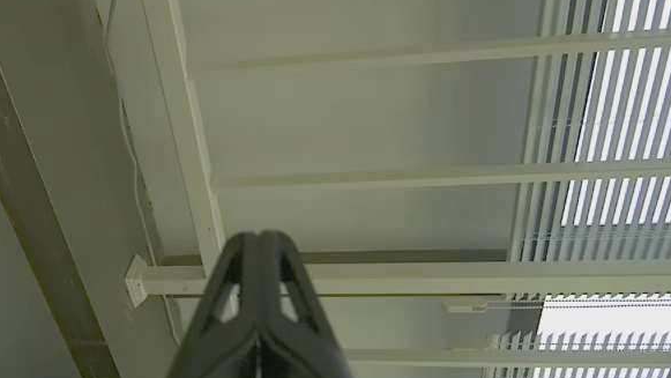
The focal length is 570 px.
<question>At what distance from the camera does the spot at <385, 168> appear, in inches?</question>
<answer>approx. 43.2 inches</answer>
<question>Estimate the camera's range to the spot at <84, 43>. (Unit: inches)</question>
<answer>approx. 32.5 inches</answer>
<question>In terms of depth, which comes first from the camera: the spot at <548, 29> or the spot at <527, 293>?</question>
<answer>the spot at <548, 29></answer>
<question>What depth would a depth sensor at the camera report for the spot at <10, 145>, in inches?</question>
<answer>approx. 25.8 inches</answer>
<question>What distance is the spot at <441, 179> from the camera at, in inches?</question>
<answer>approx. 33.4 inches</answer>
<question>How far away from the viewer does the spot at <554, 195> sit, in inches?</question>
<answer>approx. 37.6 inches</answer>
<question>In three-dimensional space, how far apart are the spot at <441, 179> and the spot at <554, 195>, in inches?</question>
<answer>approx. 8.7 inches</answer>
